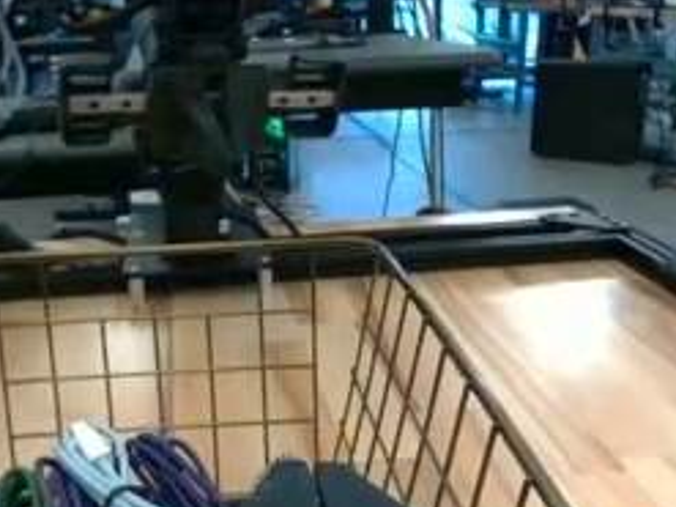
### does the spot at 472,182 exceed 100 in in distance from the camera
yes

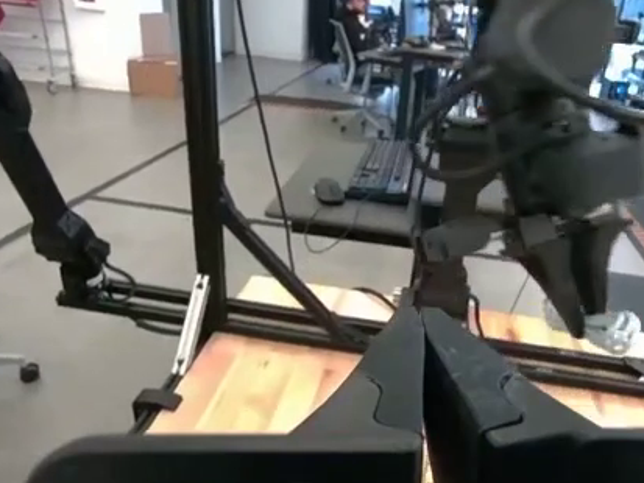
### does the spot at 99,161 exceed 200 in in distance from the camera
no

